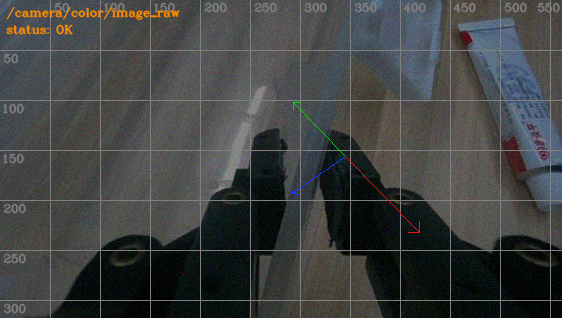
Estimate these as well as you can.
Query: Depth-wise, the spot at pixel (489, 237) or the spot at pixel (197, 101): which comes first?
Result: The nearer one is the spot at pixel (489, 237).
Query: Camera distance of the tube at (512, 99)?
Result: 161 millimetres.
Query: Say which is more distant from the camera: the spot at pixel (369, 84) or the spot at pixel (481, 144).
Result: Farther: the spot at pixel (369, 84)
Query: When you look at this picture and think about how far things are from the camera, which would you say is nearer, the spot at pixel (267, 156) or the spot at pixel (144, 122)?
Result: The spot at pixel (267, 156) is in front.
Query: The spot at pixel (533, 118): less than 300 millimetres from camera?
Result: yes
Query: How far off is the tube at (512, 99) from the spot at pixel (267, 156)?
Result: 154 millimetres
